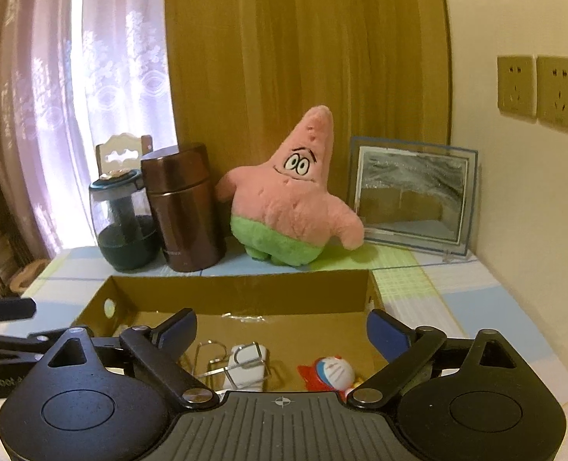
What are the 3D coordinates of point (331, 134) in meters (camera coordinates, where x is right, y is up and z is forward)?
(0.072, 0.146, 0.421)

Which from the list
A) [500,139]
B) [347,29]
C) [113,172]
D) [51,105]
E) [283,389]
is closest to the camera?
[283,389]

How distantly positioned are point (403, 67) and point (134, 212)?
0.53 meters

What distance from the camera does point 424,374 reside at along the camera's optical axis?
0.07 meters

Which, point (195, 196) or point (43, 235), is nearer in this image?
point (195, 196)

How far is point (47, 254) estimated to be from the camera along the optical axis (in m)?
1.49

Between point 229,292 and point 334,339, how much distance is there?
0.14 meters

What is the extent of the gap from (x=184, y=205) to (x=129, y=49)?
117.8cm

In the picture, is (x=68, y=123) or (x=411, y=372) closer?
(x=411, y=372)

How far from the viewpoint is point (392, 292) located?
0.37 meters

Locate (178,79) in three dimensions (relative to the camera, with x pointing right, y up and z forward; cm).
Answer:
(-17.7, 25.8, 42.2)

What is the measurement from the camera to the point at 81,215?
1360 millimetres

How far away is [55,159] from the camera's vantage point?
121.8 cm

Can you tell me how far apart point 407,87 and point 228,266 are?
0.44m

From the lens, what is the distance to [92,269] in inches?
18.48

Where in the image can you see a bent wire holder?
[226, 369]

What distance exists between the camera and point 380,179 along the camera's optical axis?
18.12 inches

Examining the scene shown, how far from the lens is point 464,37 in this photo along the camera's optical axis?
34.6 cm
